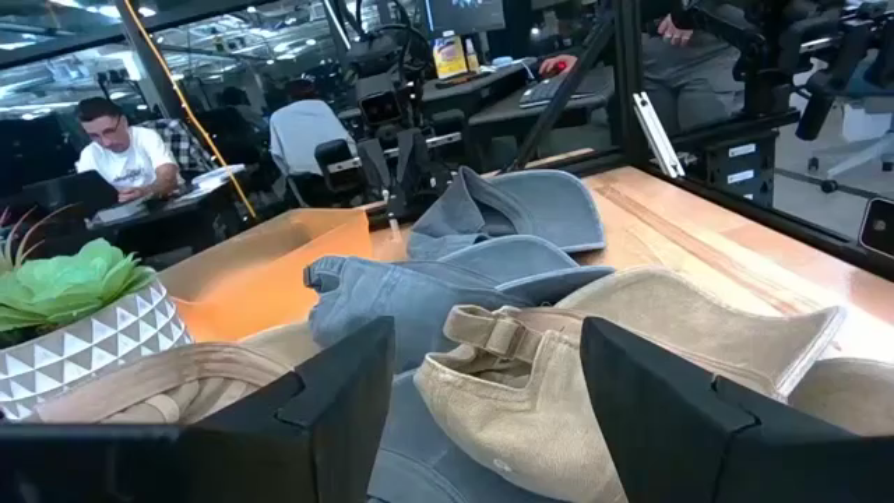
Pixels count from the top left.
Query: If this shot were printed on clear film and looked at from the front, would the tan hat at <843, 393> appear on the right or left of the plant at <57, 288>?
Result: right
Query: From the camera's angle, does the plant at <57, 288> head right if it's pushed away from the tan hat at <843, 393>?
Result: no
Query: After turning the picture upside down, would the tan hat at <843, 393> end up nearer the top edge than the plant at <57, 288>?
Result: yes
